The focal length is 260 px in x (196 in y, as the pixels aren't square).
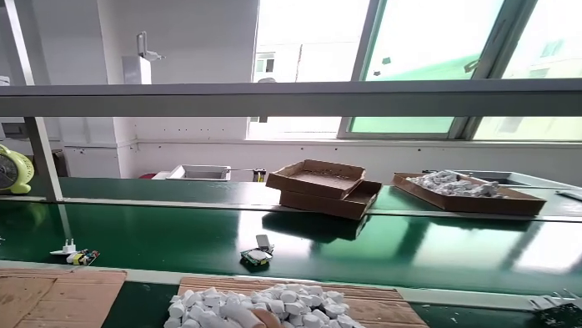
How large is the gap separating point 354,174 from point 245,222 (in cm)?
177.3

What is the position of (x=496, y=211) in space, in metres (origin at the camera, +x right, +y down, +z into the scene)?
(0.632, 0.220, 1.138)

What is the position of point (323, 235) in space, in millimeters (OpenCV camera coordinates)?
(103, 323, 955)

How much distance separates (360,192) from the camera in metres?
1.43

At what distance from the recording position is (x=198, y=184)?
1140 millimetres

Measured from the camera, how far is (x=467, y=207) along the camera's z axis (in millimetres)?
1115

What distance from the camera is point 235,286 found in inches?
17.74

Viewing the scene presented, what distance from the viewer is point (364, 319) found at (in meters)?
0.44

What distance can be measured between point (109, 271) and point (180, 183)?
808mm

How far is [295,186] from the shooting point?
929 mm

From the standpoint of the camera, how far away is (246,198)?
45.29 inches

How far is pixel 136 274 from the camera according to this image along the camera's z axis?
41.6cm

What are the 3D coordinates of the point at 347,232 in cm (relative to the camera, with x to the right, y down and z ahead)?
(16.6, 29.0, 91.8)

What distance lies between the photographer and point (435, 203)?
1136 millimetres
